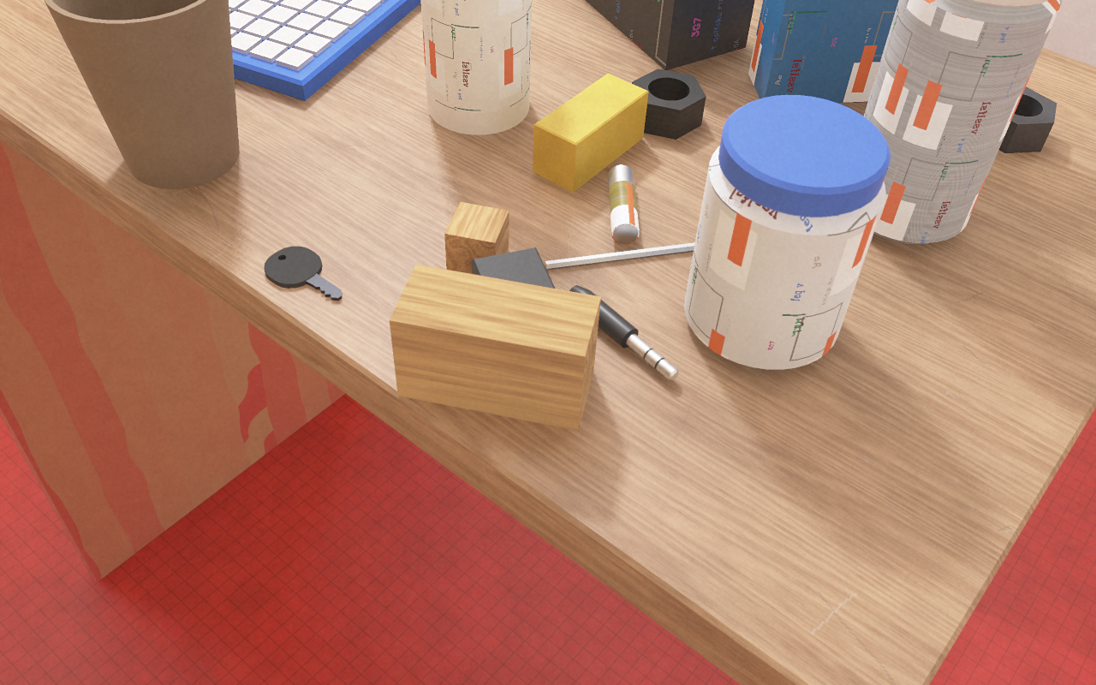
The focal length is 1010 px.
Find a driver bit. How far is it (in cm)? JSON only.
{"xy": [619, 256], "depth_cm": 51.6}
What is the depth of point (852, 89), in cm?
61.9
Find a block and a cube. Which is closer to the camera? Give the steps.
Block: pixel (495, 346), depth ≈ 41.5 cm
Cube: pixel (475, 235), depth ≈ 49.0 cm
Depths: 41.5 < 49.0
Closer: block
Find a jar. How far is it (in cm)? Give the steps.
Position in the image: (784, 229)
Edges: (736, 362), (824, 99)
Apparent span = √((824 - 736)² + (362 - 99)²) = 277 px
Real span ≈ 12.1 cm
Depth = focal length × real span / apparent span = 1010 × 12.1 / 277 = 44.1 cm
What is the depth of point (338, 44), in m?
0.628
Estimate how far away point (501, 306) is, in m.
0.426
